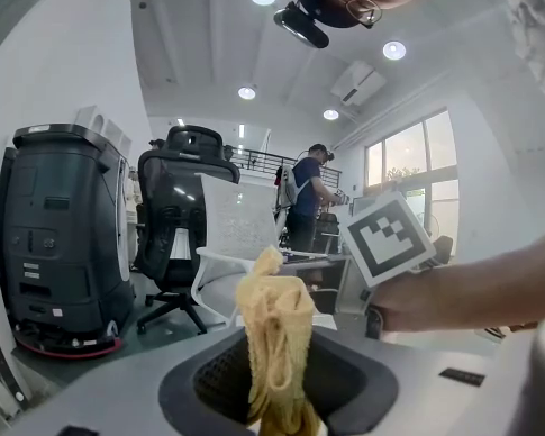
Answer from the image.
Query: Find the depth of the spot at pixel x=132, y=215. Measure in centimeters.
Result: The spot at pixel x=132, y=215 is at a depth of 196cm.
Query: If I'm looking through this camera, how far away is the spot at pixel x=255, y=165? Measure in centimeters.
Result: From the lens, the spot at pixel x=255, y=165 is about 593cm away.
Query: From this vantage point, how far off is the spot at pixel x=184, y=196? Measure in centimeters.
Result: The distance between the lens and the spot at pixel x=184, y=196 is 80cm.
Query: Give the depth of the spot at pixel x=351, y=106 relative to the camera. Measure in centimeters.
Result: Along the camera's viewing axis, the spot at pixel x=351, y=106 is 482cm out.
